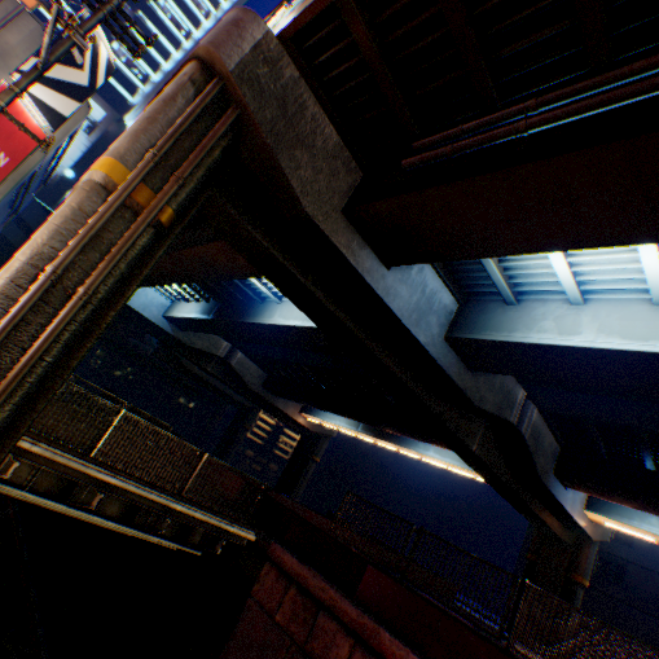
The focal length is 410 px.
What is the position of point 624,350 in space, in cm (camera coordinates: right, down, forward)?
(673, 47, 941)

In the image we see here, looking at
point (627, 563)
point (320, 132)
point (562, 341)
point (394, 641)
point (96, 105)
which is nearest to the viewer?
point (394, 641)

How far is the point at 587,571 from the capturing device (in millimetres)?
24827

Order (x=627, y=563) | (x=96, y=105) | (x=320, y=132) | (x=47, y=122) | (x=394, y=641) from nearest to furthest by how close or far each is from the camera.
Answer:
(x=394, y=641) < (x=320, y=132) < (x=47, y=122) < (x=627, y=563) < (x=96, y=105)

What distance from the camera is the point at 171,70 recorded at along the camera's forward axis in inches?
1812

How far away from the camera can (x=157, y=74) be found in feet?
148

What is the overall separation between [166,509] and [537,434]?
49.8 ft

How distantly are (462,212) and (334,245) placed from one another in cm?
306

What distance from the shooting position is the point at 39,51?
16239 millimetres

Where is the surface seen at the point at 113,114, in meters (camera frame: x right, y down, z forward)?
(-21.92, -21.81, 42.56)

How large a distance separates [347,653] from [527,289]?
998 cm

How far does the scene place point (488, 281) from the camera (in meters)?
12.2

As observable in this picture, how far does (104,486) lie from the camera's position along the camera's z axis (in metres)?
9.65

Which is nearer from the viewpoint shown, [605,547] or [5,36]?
[5,36]

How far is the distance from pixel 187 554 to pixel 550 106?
15.6 m

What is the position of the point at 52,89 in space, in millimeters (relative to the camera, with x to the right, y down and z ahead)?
(-11399, -9861, 17293)

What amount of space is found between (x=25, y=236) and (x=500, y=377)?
65.0m

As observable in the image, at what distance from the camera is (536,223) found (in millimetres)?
7611

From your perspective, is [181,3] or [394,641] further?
[181,3]

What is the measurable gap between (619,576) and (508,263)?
114 feet

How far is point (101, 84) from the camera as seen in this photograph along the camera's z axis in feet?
63.0

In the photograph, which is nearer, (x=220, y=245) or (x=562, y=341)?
(x=562, y=341)

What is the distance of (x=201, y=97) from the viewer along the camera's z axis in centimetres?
804
